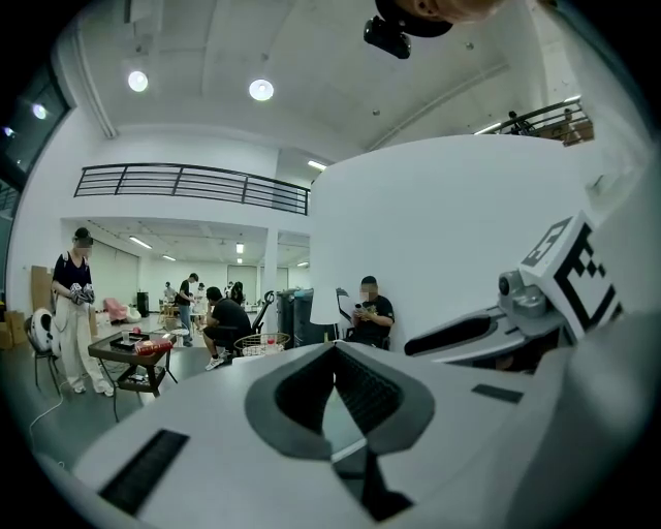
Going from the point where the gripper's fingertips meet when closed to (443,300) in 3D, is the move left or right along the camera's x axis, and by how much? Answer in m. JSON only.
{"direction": "right", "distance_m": 0.988}

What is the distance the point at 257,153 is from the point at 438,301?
15.751ft

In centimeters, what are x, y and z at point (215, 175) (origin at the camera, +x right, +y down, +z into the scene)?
(-253.6, -198.7, 267.5)

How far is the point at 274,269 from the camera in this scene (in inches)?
119.80

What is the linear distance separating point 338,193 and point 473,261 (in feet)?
7.614

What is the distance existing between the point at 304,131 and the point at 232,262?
223.58 inches

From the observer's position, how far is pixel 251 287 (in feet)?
21.021

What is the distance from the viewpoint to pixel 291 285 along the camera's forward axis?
7.182 metres

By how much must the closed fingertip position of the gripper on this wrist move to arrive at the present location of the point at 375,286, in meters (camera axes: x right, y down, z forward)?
(0.478, 0.180, 1.547)

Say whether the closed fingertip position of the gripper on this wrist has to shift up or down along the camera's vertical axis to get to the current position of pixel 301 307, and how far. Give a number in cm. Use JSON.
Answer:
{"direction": "down", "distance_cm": 44.0}

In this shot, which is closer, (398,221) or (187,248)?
(398,221)

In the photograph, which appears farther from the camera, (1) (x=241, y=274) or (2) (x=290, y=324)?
(1) (x=241, y=274)

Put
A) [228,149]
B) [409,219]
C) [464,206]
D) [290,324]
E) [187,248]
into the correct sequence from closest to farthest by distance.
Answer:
[464,206] → [409,219] → [290,324] → [228,149] → [187,248]

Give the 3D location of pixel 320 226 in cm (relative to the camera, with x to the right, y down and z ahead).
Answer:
(-20.8, -78.5, 309.6)

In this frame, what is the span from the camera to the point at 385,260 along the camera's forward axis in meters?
1.750

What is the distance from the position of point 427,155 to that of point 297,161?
4.821 metres

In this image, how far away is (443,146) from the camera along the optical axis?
1.145 m

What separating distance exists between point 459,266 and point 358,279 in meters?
1.235

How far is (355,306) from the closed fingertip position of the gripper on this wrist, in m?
1.443

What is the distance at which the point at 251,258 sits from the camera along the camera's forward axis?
6.137 meters

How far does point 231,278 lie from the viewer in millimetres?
5967

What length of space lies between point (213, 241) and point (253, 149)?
2.739 metres

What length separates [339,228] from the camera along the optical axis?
2566 mm

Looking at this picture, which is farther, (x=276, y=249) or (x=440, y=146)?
(x=276, y=249)

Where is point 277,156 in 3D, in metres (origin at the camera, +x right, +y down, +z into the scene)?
(-1.460, -2.972, 3.619)

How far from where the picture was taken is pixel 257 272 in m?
6.616

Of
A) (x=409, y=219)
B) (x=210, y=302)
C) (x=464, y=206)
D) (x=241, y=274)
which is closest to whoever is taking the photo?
(x=464, y=206)
